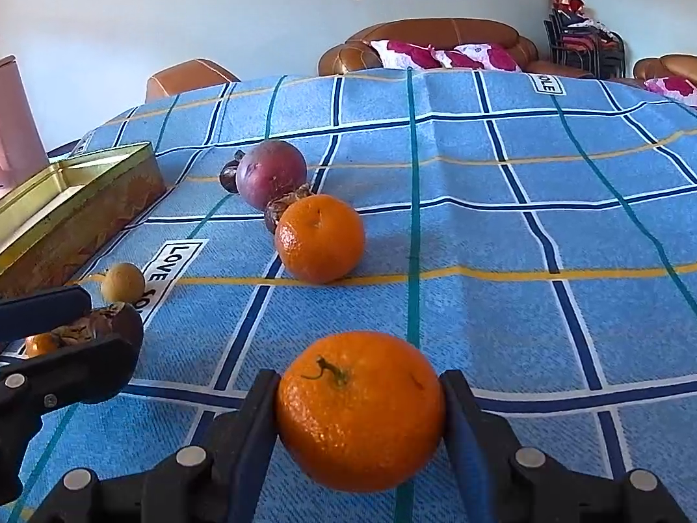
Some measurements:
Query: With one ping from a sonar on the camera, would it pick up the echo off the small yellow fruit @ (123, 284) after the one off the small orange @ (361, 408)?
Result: yes
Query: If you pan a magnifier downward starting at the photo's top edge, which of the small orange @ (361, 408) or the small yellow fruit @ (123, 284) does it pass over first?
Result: the small yellow fruit
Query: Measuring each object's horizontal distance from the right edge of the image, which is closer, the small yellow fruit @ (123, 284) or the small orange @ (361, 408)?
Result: the small orange
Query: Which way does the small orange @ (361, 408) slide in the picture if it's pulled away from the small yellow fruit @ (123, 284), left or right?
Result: right
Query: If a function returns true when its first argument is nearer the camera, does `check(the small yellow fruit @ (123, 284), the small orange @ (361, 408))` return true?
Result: no
